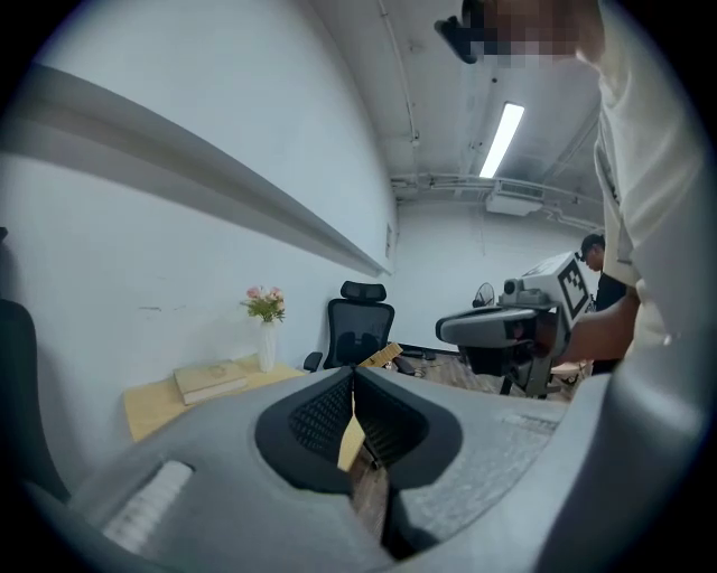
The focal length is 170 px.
Is it point (249,309) or point (428,209) that's closer to the camera?
A: point (249,309) B: point (428,209)
A
Which is the closer of the two, point (253,376) or point (303,390)?
A: point (253,376) B: point (303,390)
B
Out of point (502,346) and point (269,379), which one is the farther away?
A: point (502,346) B: point (269,379)
B
From where this photo was taken, how far away is point (465,282)?
A: 5.177 m B: 7.932 m C: 3.378 m D: 2.205 m
C
Estimate the true distance between point (253,376) and point (465,282).
A: 3.993 m B: 1.328 m C: 0.766 m D: 2.303 m
A
